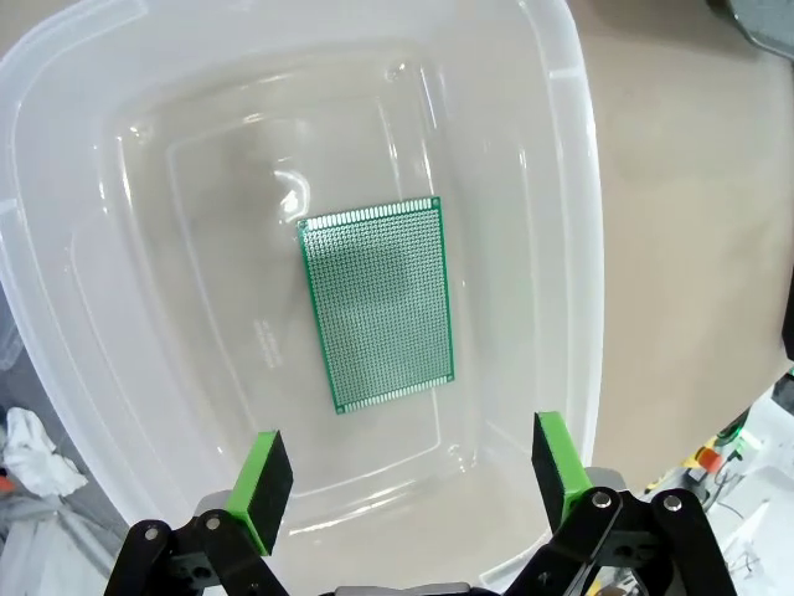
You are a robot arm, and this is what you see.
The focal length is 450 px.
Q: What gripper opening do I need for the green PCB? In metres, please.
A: Roughly 0.081 meters.
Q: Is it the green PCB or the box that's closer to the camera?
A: The box.
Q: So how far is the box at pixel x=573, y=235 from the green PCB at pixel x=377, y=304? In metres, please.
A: Roughly 0.123 meters.
